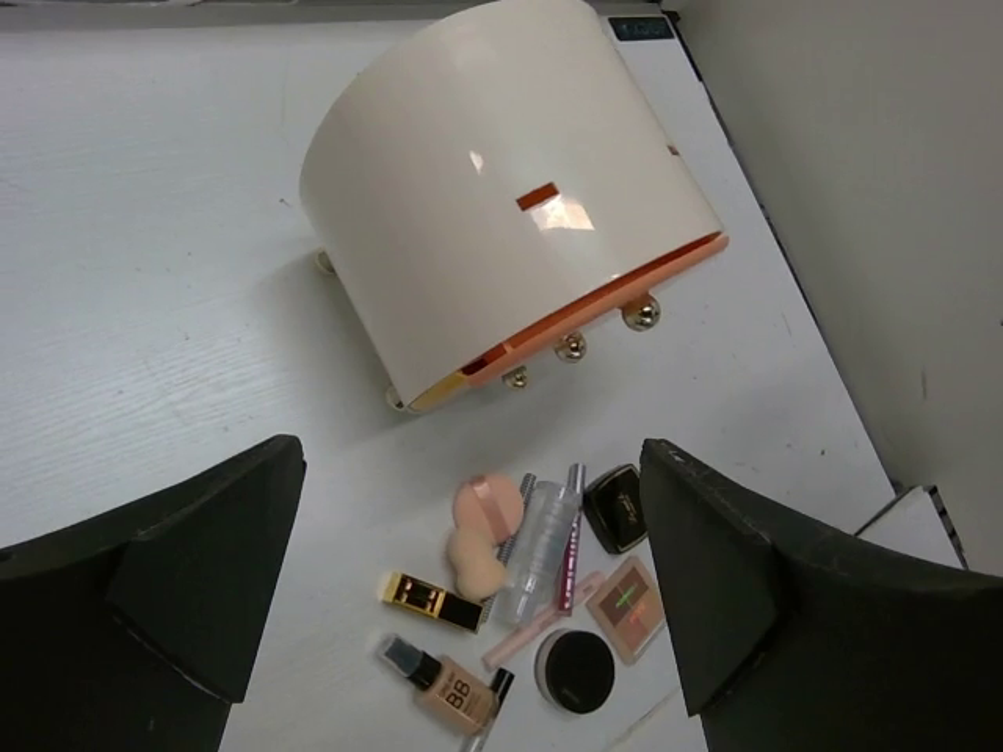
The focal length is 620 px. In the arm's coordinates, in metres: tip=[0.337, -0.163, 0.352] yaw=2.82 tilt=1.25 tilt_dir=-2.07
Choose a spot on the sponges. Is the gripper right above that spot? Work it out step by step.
Sponges: at (478, 525)
Spot straight below the gripper: (264, 538)
Offset right in the picture: about 0.162 m
Offset up in the picture: about 0.016 m
Picture right, in the arm's axes = (cos(yaw), sin(yaw)) = (cos(2.82), sin(2.82)) = (-0.949, 0.316)
Picture up, in the arm's axes = (-sin(yaw), cos(yaw)) = (-0.316, -0.949)
Move = offset right * picture right + offset up * picture up = 0.162 * (-0.949, 0.316) + 0.016 * (-0.316, -0.949) = (-0.159, 0.036) m
Target = tip + move = (0.337, -0.163) + (-0.159, 0.036) = (0.178, -0.127) m
Length of the move = sqrt((-0.159)^2 + 0.036^2) = 0.163 m
Lined up (within 0.02 m)? 0.163 >= 0.02, so no
